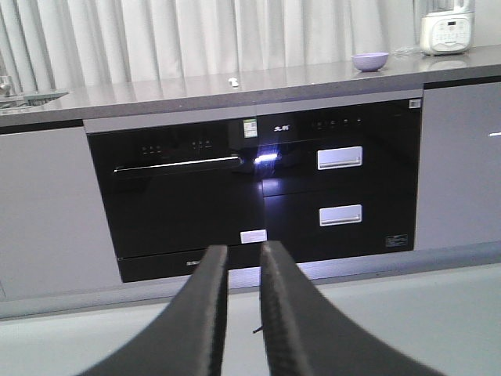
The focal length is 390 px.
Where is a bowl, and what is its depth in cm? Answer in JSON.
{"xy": [371, 62], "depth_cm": 140.8}
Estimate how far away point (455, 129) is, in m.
1.413
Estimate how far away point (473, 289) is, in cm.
149.0
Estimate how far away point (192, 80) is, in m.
1.734
